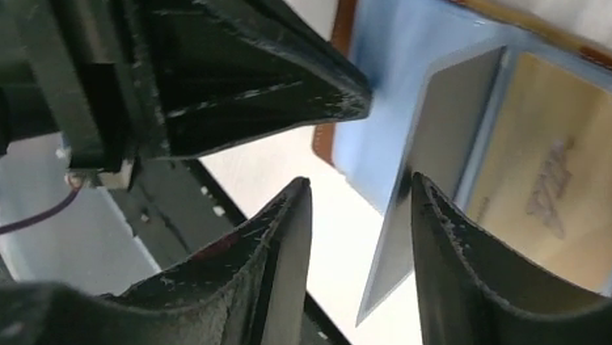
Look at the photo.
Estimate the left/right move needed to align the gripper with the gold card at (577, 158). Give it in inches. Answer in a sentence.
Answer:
In the left-right direction, the gold card at (577, 158) is displaced from the claw by 2.6 in to the right.
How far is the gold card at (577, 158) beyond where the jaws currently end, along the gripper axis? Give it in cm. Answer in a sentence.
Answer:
The gold card at (577, 158) lies ahead of the gripper tips, along the gripper axis, by 1.1 cm.
